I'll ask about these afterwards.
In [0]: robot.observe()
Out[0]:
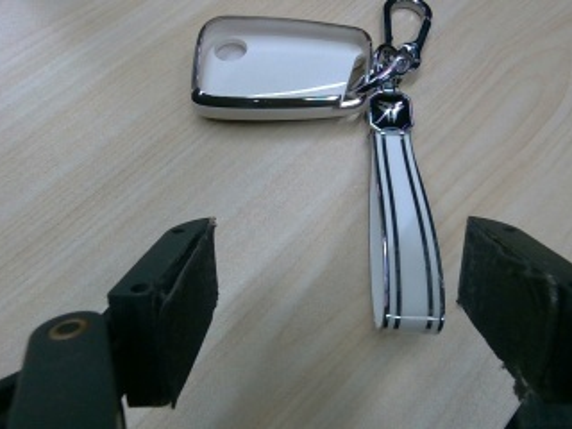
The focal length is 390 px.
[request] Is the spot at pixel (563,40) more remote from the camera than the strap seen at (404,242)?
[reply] yes
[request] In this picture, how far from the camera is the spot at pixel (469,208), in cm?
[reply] 14 cm
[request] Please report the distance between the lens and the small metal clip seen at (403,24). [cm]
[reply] 17 cm
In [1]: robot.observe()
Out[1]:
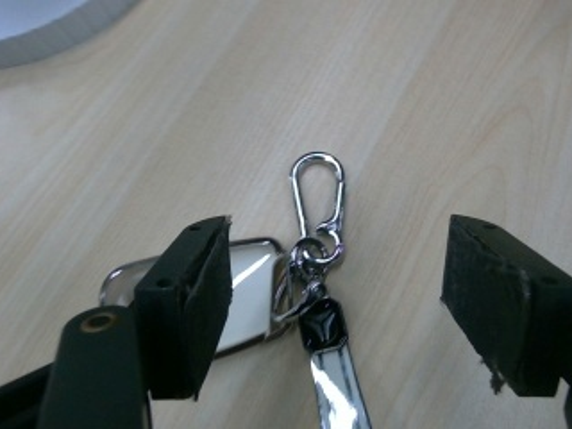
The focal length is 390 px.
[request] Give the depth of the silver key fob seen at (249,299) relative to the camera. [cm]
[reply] 14 cm
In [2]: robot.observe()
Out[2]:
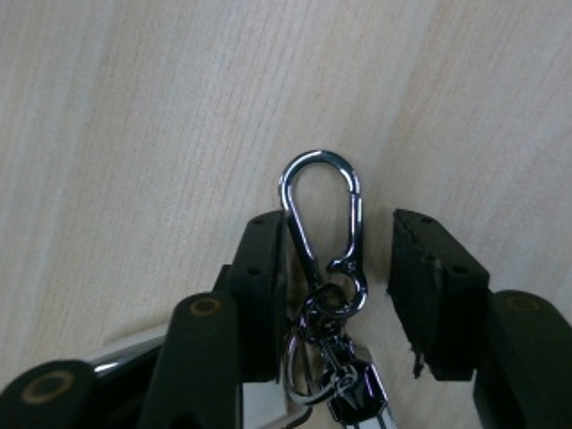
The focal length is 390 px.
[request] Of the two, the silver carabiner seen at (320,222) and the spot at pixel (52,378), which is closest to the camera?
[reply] the spot at pixel (52,378)
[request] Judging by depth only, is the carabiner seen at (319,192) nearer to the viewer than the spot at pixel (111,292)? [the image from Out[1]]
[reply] no
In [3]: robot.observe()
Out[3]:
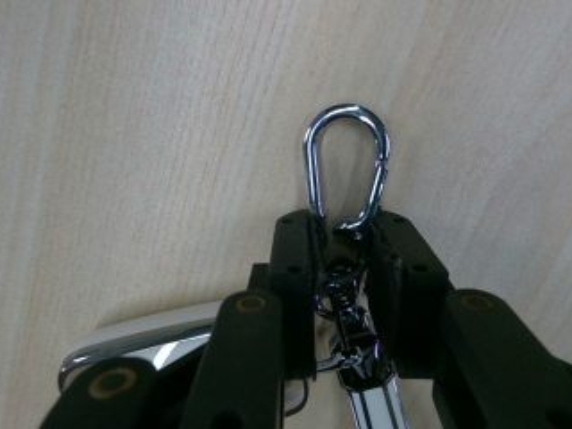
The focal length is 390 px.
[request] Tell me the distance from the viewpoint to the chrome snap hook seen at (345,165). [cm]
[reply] 10 cm
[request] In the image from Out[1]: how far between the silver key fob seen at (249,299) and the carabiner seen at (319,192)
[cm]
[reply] 5 cm
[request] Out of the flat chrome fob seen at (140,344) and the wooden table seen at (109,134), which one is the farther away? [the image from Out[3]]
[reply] the wooden table
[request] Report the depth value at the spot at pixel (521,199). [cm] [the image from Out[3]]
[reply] 10 cm
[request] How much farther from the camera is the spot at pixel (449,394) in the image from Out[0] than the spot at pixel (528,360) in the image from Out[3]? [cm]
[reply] 6 cm
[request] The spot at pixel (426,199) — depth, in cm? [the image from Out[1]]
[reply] 15 cm
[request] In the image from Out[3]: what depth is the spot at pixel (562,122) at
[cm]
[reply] 10 cm
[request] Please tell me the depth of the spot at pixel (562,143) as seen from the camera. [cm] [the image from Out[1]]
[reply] 15 cm
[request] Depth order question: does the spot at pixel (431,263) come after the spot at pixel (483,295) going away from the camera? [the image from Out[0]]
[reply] yes
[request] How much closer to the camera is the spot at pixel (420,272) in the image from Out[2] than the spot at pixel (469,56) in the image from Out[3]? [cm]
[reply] 2 cm
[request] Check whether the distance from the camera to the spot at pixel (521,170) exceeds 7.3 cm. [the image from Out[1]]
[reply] yes
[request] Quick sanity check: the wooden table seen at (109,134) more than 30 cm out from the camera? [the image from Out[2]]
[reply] no
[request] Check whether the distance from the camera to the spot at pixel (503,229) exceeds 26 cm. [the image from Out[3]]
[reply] no
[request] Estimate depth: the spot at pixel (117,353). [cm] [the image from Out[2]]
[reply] 11 cm
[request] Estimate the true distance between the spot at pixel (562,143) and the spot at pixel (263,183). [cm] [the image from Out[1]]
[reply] 12 cm
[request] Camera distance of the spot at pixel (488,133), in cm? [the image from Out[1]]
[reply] 16 cm
